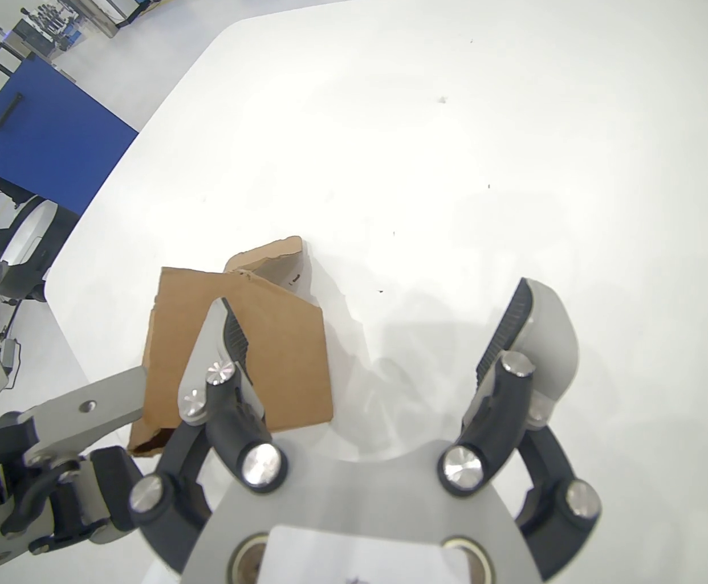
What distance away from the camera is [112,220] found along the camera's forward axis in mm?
393

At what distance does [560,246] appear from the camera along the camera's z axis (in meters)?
0.17

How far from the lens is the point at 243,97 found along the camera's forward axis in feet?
1.22

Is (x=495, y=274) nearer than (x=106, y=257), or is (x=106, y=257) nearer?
(x=495, y=274)

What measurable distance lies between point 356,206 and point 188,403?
0.643 ft

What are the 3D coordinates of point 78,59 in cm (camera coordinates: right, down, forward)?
(-443.6, -372.6, 381.5)

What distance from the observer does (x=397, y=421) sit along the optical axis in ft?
0.56

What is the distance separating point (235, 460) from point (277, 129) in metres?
0.35

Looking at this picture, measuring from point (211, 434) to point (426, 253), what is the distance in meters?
0.17

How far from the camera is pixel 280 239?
0.26 m

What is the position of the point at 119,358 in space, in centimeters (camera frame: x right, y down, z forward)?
(-25.0, 7.2, 28.7)

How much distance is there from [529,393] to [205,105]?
536 millimetres

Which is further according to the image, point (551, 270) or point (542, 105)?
point (542, 105)

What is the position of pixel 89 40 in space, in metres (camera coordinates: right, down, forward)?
(-4.393, -4.151, 3.889)

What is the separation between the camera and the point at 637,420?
0.429 feet

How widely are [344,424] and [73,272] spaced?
1.572ft

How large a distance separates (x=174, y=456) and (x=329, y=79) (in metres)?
0.38

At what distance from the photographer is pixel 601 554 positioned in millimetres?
119

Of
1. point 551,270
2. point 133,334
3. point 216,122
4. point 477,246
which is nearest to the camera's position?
point 551,270

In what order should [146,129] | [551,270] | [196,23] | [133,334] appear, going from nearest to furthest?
[551,270] < [133,334] < [146,129] < [196,23]

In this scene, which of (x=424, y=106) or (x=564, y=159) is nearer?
(x=564, y=159)

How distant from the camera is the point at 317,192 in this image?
258 millimetres

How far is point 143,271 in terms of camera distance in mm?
319
